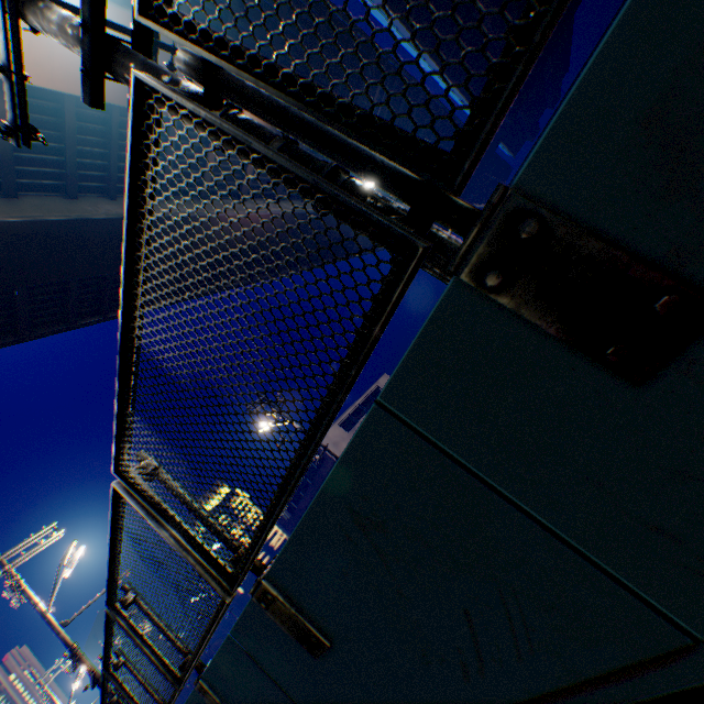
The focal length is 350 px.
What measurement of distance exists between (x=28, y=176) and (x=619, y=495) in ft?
49.8

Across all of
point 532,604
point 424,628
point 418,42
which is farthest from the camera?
point 418,42

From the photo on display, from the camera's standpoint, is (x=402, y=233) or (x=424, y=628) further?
(x=424, y=628)

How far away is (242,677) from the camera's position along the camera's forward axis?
10.0 ft

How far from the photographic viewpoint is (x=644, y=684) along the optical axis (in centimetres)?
127

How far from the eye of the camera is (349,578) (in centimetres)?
184

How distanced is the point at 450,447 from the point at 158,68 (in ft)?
8.74

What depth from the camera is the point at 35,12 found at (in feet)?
7.68

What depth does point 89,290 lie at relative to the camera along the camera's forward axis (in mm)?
14250

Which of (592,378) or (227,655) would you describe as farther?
(227,655)

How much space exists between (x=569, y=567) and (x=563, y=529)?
158mm

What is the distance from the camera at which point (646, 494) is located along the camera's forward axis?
1023 mm

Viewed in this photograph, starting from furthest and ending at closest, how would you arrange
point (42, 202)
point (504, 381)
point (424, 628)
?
point (42, 202), point (424, 628), point (504, 381)

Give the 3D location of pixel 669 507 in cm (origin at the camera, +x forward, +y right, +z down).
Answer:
(101, 91, 44)

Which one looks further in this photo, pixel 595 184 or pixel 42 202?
pixel 42 202

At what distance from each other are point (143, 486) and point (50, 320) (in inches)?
620

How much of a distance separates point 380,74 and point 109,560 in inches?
1037

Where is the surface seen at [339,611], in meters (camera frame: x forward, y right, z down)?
(1.99, -0.07, 1.46)

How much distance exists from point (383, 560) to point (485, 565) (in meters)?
0.49

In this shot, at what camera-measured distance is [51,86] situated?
852cm

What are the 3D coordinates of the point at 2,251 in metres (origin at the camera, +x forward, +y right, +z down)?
(9.68, -9.60, -2.77)

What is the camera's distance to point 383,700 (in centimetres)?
209

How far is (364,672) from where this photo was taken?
208 cm
